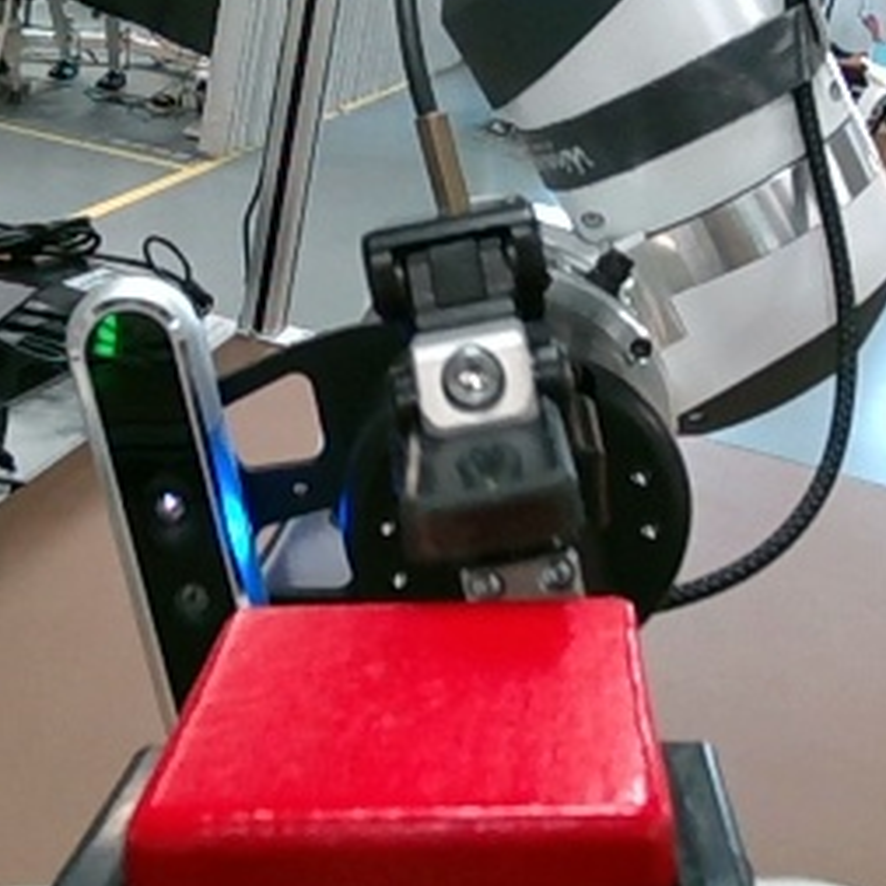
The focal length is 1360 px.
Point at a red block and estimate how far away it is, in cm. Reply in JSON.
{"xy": [404, 880], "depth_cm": 12.0}
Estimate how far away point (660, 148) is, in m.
0.396
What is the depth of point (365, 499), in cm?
28.3
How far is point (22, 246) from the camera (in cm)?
126.8
